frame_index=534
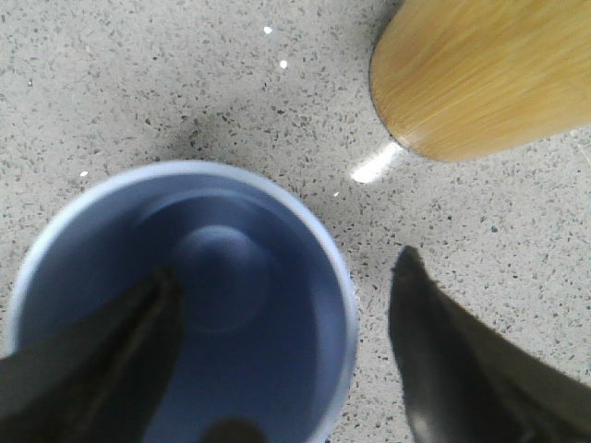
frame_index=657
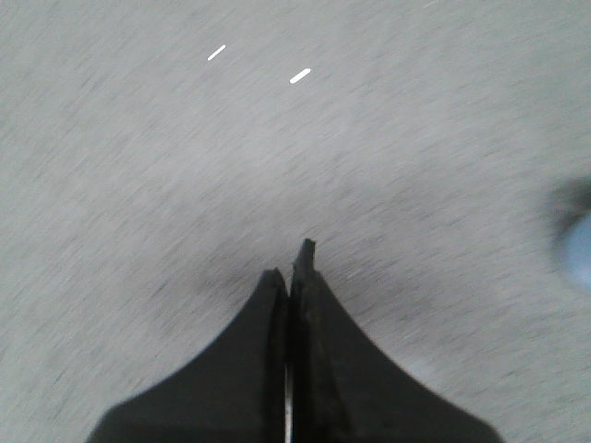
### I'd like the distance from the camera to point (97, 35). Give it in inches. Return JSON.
{"estimate_in": 15.9}

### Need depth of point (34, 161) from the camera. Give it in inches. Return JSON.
{"estimate_in": 14.6}

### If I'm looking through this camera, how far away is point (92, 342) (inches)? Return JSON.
{"estimate_in": 13.1}

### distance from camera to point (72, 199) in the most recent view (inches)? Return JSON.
{"estimate_in": 14.3}

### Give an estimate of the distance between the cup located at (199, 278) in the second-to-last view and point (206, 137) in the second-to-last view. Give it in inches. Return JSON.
{"estimate_in": 2.5}

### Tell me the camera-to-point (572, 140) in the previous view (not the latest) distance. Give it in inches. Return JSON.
{"estimate_in": 9.1}

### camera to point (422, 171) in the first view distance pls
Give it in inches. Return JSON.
{"estimate_in": 8.7}

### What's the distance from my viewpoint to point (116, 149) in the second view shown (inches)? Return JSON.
{"estimate_in": 14.7}

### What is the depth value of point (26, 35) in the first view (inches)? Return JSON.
{"estimate_in": 8.1}

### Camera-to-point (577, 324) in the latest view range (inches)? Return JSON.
{"estimate_in": 12.9}

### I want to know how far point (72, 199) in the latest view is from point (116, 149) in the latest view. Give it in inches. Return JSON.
{"estimate_in": 2.1}

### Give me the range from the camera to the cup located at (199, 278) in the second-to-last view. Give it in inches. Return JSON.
{"estimate_in": 7.8}

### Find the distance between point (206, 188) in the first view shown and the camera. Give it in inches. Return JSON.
{"estimate_in": 5.4}

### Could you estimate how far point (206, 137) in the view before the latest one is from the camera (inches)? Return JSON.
{"estimate_in": 8.3}

